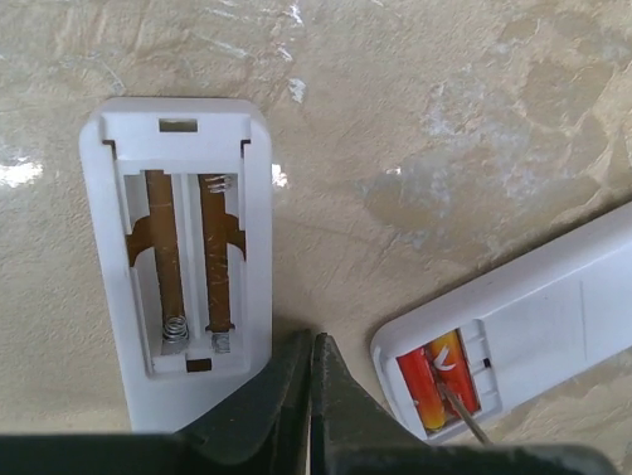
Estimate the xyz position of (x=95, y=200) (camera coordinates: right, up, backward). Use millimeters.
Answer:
(-43, 7, -98)

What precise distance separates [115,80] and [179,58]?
14 millimetres

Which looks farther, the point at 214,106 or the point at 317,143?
the point at 317,143

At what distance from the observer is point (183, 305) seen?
4.67 inches

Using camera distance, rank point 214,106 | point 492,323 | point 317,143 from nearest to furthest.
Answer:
point 214,106
point 317,143
point 492,323

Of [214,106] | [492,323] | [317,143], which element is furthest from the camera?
[492,323]

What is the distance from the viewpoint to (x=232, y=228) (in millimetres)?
114

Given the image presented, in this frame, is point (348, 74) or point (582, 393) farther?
point (582, 393)

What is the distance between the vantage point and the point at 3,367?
0.126 m

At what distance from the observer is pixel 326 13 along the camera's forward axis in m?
0.112

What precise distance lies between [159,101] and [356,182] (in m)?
0.053

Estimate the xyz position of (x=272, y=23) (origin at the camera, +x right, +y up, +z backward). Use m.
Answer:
(-0.009, 0.047, -0.110)

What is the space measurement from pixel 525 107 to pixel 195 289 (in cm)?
10.2

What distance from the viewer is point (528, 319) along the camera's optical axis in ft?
0.489

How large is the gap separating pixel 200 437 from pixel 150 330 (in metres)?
0.047

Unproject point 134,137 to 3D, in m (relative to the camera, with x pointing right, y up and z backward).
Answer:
(-0.034, 0.019, -0.095)

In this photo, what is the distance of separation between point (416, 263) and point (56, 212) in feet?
0.321

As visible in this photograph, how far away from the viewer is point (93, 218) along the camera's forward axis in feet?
0.325

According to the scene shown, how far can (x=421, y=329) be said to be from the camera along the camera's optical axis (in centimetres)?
14.4

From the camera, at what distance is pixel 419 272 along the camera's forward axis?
0.499ft

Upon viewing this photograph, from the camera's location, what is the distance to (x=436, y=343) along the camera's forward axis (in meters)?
0.147

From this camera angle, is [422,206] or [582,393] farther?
[582,393]

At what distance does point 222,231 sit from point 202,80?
34 mm
